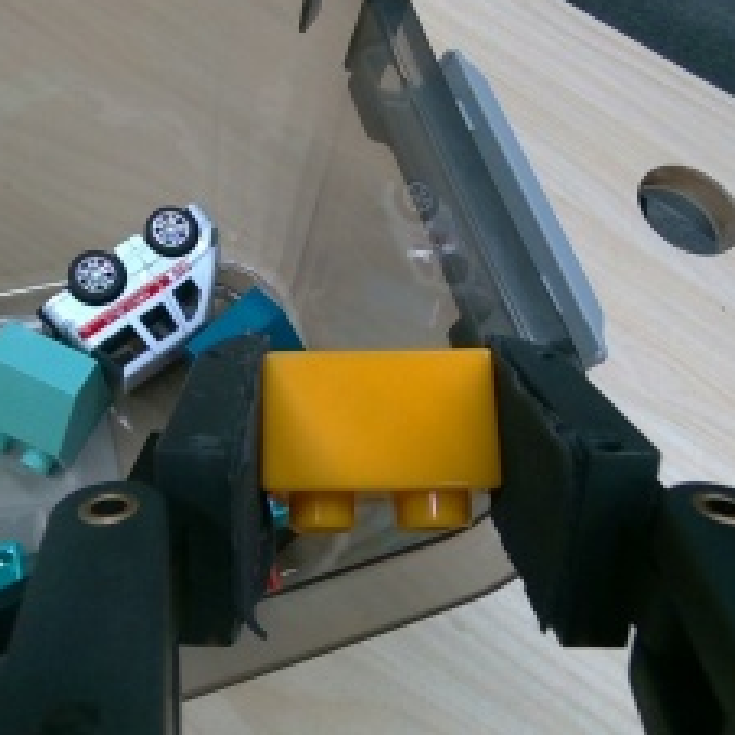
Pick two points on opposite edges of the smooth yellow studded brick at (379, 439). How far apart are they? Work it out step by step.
Physical size ≈ 1.9 cm
Endpoints: (378, 354), (381, 497)
Size in pixels = sqrt((381 - 378)^2 + (497 - 354)^2) = 143 px
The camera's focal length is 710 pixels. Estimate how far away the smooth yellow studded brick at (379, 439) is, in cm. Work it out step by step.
Distance = focal length * physical size / size in pixels = 710 * 1.9 / 143 = 9.4 cm
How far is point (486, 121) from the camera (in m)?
0.174
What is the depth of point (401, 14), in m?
0.164
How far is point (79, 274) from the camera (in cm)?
21.2
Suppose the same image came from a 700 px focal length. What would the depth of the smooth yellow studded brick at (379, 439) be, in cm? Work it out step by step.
Distance = focal length * physical size / size in pixels = 700 * 1.9 / 143 = 9.3 cm
